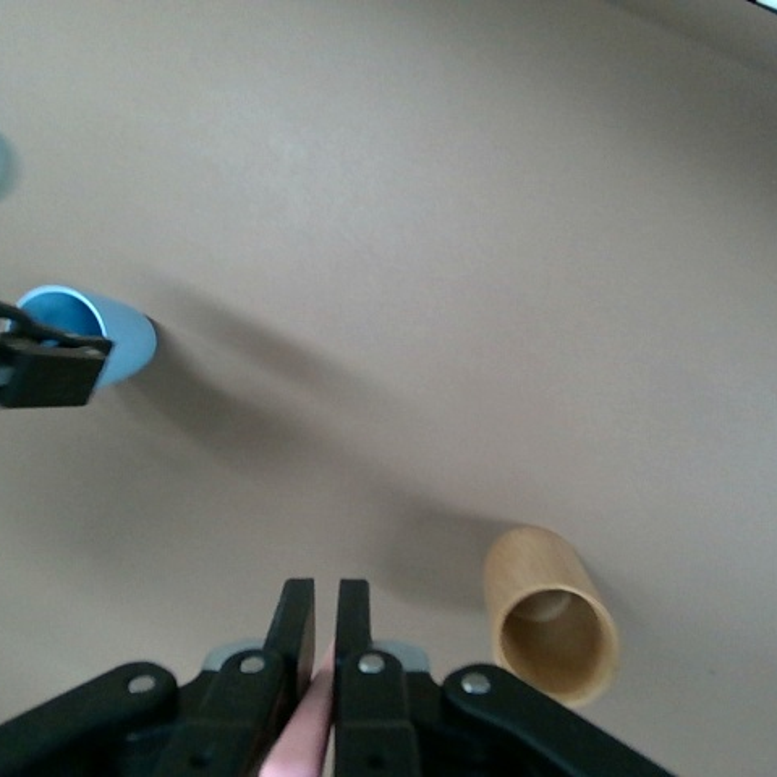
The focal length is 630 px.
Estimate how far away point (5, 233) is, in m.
0.548
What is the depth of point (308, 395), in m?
0.529
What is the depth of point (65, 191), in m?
0.537
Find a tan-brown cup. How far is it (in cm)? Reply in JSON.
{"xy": [552, 630], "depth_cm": 48.5}
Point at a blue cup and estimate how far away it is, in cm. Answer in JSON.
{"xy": [67, 308], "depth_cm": 48.6}
